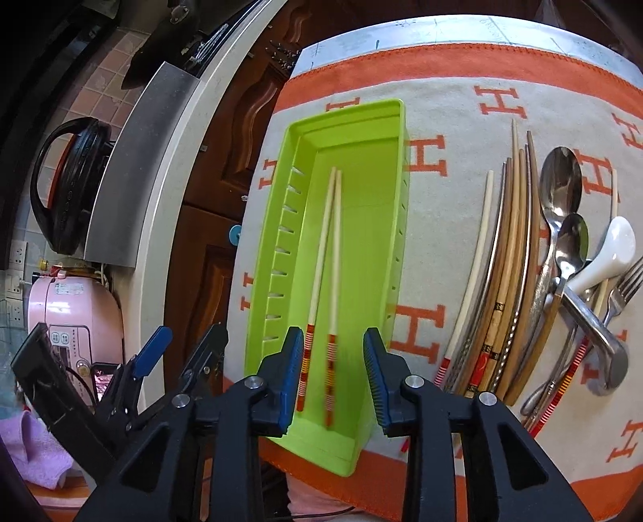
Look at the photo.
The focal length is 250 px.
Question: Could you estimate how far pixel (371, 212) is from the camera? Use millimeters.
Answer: 205mm

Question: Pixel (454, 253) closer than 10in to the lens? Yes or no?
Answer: Yes

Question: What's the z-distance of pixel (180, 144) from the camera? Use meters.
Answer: 0.260m

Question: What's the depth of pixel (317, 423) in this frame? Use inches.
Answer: 8.2in

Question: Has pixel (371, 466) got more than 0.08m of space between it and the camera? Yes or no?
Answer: Yes

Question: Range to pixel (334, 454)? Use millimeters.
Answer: 167mm

